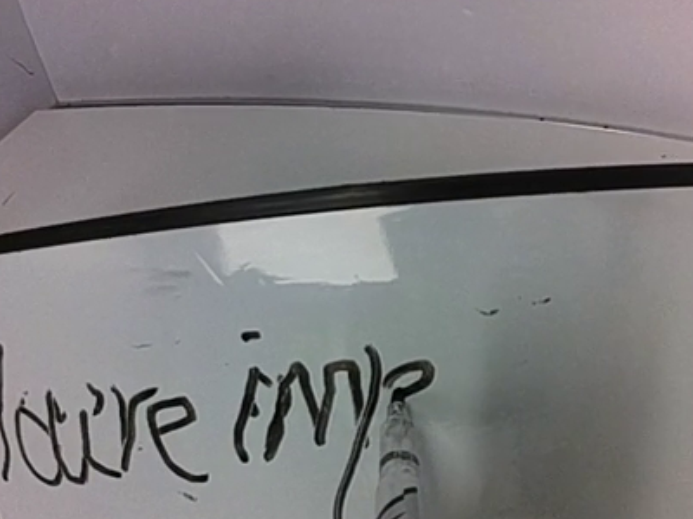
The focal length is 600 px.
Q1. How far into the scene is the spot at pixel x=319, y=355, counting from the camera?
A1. around 14.8 cm

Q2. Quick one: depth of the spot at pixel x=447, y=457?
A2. around 14.8 cm

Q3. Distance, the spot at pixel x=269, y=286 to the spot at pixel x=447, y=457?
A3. around 6.4 cm

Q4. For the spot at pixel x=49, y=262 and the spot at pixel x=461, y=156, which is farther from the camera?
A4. the spot at pixel x=461, y=156

